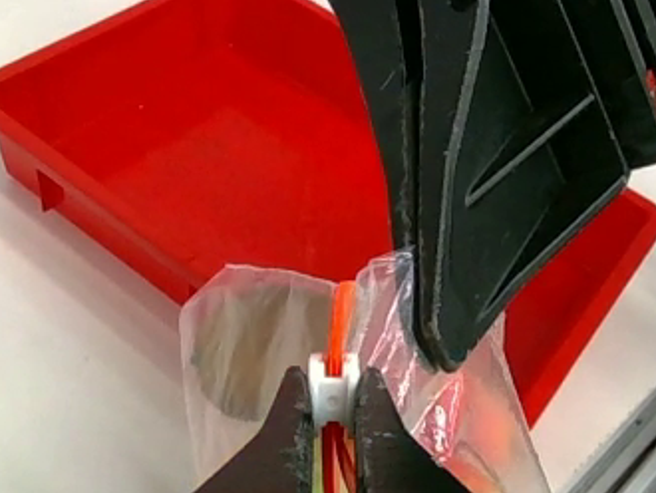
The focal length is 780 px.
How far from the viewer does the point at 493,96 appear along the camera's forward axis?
19.0 cm

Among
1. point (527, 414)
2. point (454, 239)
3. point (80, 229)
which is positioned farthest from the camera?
point (80, 229)

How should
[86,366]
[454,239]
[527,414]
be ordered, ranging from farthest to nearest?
1. [86,366]
2. [527,414]
3. [454,239]

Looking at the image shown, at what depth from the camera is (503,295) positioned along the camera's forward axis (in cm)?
17.9

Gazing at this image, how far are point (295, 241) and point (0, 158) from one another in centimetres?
22.6

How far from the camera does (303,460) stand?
0.328ft

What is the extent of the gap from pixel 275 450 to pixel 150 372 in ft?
1.393

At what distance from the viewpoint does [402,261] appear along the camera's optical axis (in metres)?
0.171

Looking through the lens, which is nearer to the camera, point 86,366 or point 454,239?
point 454,239

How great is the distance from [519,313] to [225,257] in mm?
226

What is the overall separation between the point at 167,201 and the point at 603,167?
45.0cm

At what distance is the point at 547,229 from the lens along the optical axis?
0.192 m

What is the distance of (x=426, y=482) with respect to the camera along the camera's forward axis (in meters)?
0.091

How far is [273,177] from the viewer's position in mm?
640

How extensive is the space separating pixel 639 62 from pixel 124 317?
1.358 ft

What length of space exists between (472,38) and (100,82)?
1.660 feet

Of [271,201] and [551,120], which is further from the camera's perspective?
[271,201]

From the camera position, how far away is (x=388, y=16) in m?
0.185

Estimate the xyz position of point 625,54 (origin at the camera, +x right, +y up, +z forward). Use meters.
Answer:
(0.072, 0.047, 0.190)

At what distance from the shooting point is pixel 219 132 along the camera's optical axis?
26.16 inches

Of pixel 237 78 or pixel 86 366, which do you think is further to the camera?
pixel 237 78

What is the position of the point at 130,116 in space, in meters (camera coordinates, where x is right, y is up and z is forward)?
(-0.164, 0.108, 0.656)

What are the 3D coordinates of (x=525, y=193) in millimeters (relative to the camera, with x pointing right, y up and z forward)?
(49, 13, 192)
